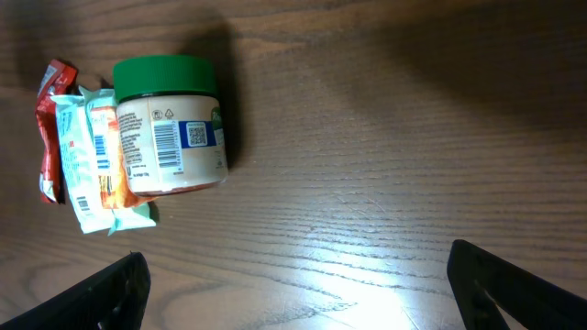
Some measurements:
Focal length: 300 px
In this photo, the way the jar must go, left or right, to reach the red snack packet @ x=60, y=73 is left.
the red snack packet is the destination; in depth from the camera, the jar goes farther
